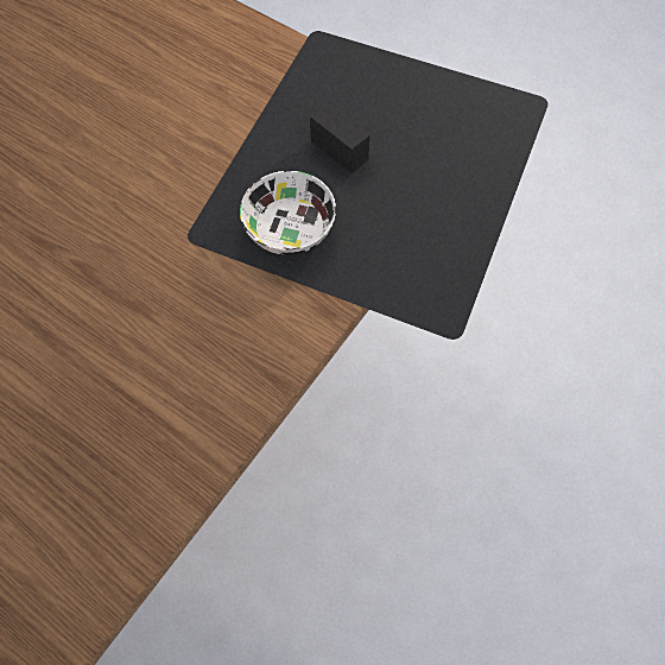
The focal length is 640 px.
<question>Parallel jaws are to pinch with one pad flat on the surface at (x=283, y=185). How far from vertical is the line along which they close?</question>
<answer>64 deg</answer>
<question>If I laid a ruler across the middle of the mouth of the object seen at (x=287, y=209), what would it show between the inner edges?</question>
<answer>12 cm</answer>
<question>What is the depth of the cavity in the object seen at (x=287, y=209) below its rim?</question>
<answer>4 cm</answer>
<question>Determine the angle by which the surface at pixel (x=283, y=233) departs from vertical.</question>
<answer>90 deg</answer>
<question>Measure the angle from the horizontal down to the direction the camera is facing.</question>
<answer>65 deg</answer>
